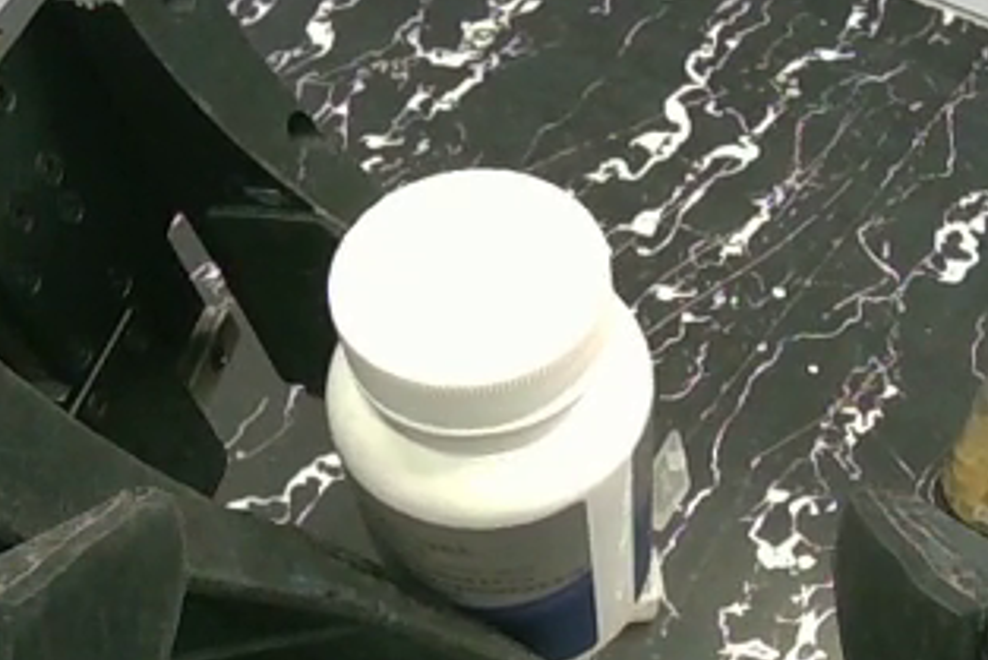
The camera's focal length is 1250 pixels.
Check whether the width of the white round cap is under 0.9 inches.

no

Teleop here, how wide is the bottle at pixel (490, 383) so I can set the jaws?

Probably around 1.9 inches.

